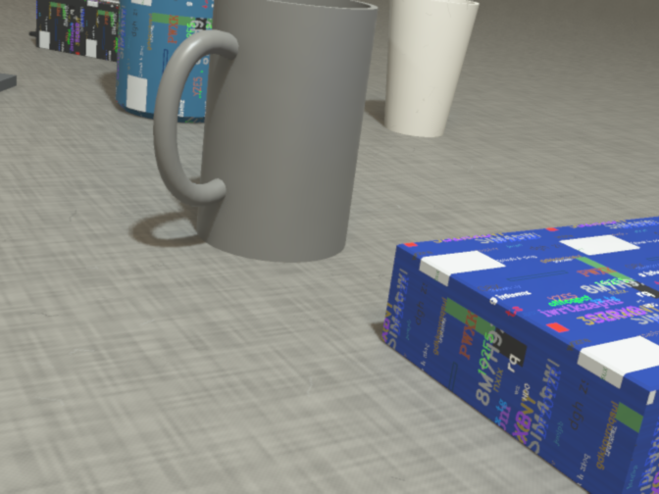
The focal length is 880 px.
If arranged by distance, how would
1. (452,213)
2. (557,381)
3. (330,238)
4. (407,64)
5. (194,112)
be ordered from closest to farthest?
(557,381), (330,238), (452,213), (194,112), (407,64)

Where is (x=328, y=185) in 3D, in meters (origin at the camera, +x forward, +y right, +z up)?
(0.392, -0.001, 0.027)

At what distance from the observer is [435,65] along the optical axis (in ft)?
2.182

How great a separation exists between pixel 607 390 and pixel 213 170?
0.212m

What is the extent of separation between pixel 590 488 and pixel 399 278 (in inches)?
3.94

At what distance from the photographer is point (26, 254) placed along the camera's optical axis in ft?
1.208

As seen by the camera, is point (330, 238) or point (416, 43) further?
point (416, 43)

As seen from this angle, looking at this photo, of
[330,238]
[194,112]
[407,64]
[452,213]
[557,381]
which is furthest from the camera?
[407,64]

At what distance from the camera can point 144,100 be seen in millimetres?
624

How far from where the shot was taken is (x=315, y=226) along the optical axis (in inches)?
15.60

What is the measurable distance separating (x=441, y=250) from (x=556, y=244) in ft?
0.172

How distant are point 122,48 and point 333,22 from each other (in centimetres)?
30.8

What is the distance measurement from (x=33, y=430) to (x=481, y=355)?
0.139 metres

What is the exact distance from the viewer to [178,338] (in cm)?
31.3

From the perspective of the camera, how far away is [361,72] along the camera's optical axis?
38.6 centimetres

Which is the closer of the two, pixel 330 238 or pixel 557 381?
pixel 557 381

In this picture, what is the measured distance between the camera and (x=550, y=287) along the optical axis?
29.5 centimetres

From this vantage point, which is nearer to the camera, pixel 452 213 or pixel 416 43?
pixel 452 213

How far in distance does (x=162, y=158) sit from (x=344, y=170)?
84mm

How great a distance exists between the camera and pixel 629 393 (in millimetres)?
239

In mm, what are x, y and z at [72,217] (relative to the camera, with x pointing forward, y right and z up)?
(418, -123, 14)

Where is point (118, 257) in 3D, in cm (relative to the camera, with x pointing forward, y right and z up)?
(37.8, -9.1, -0.4)

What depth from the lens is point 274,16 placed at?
36.0 centimetres
